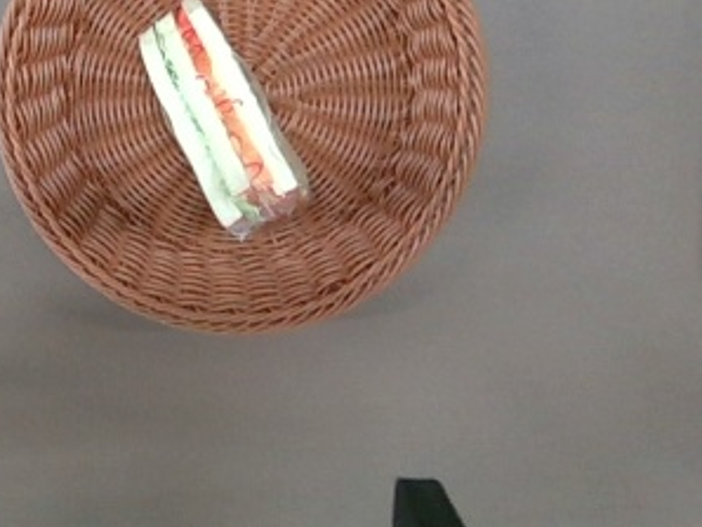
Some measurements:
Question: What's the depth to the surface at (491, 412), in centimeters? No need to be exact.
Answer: 68

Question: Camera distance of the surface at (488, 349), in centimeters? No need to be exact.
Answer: 66

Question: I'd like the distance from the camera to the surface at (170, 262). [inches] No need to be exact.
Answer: 23

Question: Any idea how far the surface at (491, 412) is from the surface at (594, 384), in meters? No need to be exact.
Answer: 0.07

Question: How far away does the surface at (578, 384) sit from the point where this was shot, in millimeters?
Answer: 680

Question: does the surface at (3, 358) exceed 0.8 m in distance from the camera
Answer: no

